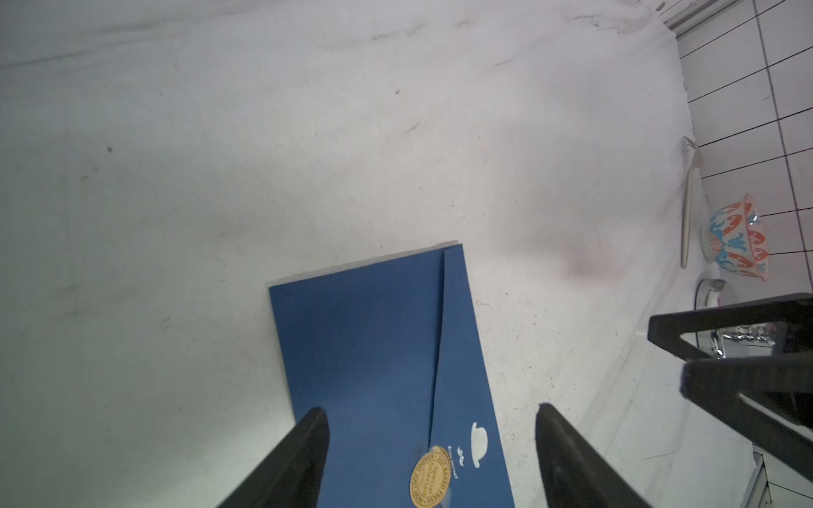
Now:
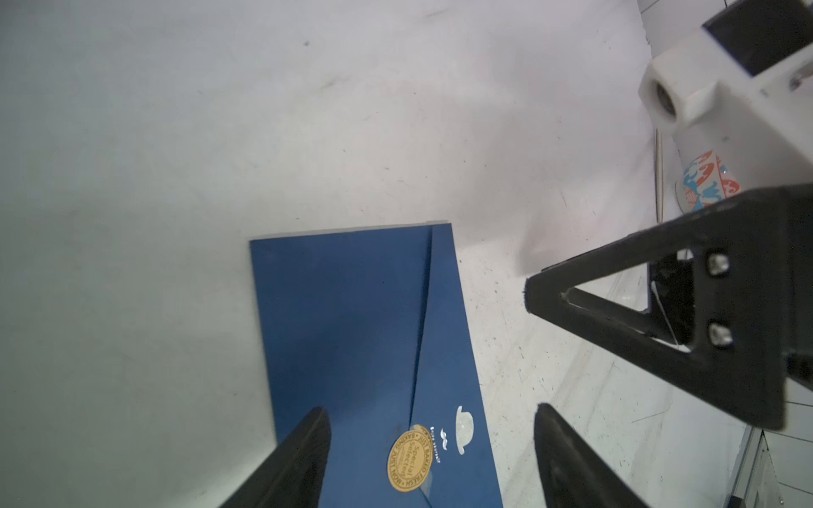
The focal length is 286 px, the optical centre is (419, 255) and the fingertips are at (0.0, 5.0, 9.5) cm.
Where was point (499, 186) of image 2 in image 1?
[544, 224]
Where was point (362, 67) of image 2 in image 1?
[439, 112]
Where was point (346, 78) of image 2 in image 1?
[426, 122]
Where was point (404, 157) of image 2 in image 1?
[467, 195]
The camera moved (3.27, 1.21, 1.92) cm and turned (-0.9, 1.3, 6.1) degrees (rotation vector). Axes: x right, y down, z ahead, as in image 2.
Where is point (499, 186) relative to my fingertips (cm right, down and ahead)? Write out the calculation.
Match in image 1: (544, 224)
Lens distortion: small
With the camera's turn undone = (544, 224) rotated by (0.9, -1.3, -6.1) degrees = (532, 207)
Disparity in x = 532 − 499 = 33 px
Pixels from centre = 532 − 419 = 113 px
Depth = (focal length × move right − pixels from centre × move ahead) / disparity = (286 × 3.27 − 113 × 1.92) / 33 = (935.22 − 216.96) / 33 = 718.26 / 33 = 21.8 cm
Right of the camera ≈ 6.1 cm
Down from the camera ≈ -5.0 cm
From the fingertips = (right, down, depth) − fingertips = (6.1, -5.0, 21.8) − (0.0, 5.0, 9.5) = (6.1, -10.0, 12.3) cm
Is that point where the fingertips would close? no
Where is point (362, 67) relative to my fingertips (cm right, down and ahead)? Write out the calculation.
Match in image 1: (439, 112)
Lens distortion: small
With the camera's turn undone = (439, 112) rotated by (0.9, -1.3, -6.1) degrees = (417, 105)
Disparity in x = 417 − 362 = 55 px
Pixels from centre = 417 − 419 = -2 px
Depth = (focal length × move right − pixels from centre × move ahead) / disparity = (286 × 3.27 − (-2) × 1.92) / 55 = (935.22 − (-3.84)) / 55 = 939.06 / 55 = 17.1 cm
Right of the camera ≈ -3.4 cm
Down from the camera ≈ -10.6 cm
From the fingertips = (right, down, depth) − fingertips = (-3.4, -10.6, 17.1) − (0.0, 5.0, 9.5) = (-3.4, -15.6, 7.6) cm
Is that point where the fingertips would close? no
